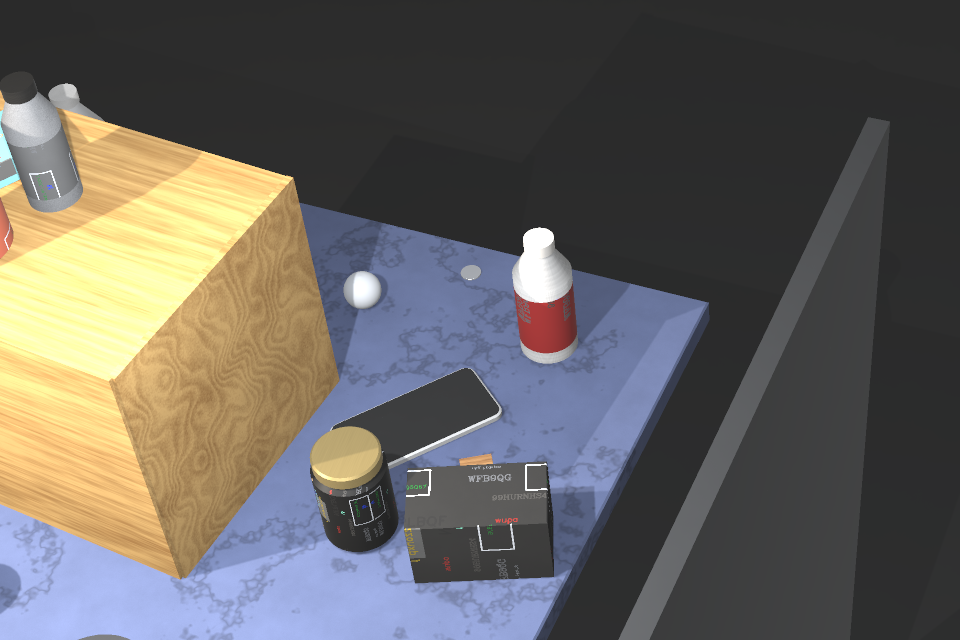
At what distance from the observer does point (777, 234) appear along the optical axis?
2.935m

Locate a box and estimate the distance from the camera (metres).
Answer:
[479,522], 1.587 metres

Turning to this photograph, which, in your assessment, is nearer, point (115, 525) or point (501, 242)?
point (115, 525)

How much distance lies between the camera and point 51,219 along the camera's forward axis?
163.6 cm

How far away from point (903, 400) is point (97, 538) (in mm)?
1374

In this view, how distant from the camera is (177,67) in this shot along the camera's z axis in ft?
11.228

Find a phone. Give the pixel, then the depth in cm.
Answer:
(429, 416), 177.8 cm

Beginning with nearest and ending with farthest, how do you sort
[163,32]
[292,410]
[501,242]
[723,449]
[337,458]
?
[723,449] → [337,458] → [292,410] → [501,242] → [163,32]

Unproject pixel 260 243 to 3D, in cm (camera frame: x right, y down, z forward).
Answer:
(-19.7, -6.9, 162.5)

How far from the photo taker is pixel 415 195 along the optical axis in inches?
121.77

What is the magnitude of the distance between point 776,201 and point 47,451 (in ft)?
5.416

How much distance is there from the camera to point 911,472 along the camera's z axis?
100.93 inches

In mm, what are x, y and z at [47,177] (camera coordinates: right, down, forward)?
(-387, -127, 1615)

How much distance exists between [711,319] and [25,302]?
146.3 cm

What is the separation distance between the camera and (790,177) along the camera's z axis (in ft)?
9.939

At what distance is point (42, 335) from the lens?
1530mm

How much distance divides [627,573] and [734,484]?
3.700 ft

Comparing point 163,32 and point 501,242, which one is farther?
point 163,32

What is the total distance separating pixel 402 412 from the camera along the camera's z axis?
178.5 cm
